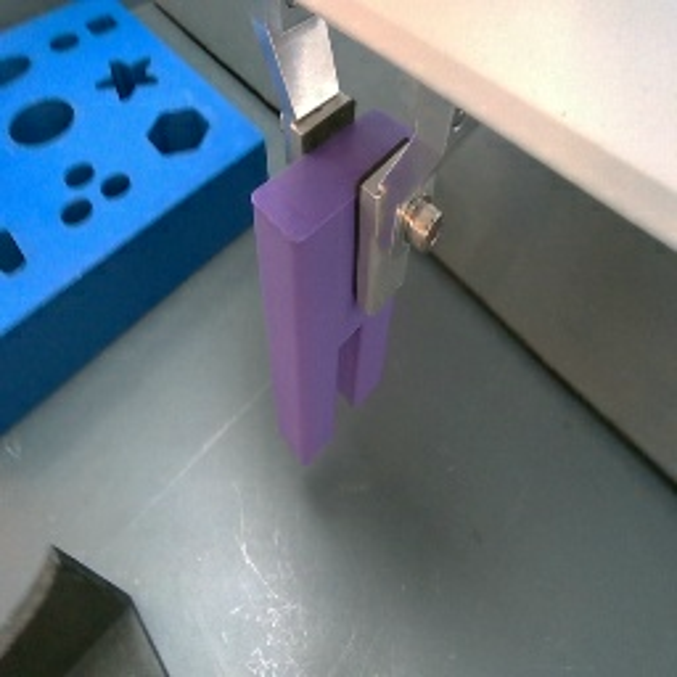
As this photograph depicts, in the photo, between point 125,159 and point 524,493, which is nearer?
point 524,493

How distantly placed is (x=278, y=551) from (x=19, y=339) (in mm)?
164

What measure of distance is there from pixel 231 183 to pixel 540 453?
0.238m

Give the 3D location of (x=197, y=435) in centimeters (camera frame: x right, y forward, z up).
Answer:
(-8.0, 24.5, -4.3)

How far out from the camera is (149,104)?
0.300 m

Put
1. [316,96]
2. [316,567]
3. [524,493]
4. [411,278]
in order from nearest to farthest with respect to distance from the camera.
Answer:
[316,96], [316,567], [524,493], [411,278]

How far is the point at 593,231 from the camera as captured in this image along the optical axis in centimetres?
24.8

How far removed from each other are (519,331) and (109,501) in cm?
26.3

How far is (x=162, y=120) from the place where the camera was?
299 mm

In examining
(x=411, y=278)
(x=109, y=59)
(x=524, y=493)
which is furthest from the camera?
(x=109, y=59)

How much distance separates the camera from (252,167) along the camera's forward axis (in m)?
0.291

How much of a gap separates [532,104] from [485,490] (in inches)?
7.97

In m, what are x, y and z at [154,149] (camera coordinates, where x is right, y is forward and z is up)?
(-0.120, 0.279, 0.097)

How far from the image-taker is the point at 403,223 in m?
0.129

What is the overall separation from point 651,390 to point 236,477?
24.3 centimetres

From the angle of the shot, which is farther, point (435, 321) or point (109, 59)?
point (109, 59)

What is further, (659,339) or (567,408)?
(567,408)

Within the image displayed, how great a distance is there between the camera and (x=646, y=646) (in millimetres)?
205

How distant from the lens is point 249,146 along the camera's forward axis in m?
0.283

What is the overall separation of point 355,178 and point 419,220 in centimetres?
2.3

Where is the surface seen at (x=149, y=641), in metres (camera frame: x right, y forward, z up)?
(-0.086, 0.194, -0.108)

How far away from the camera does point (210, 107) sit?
0.301 meters

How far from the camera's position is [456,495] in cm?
23.4
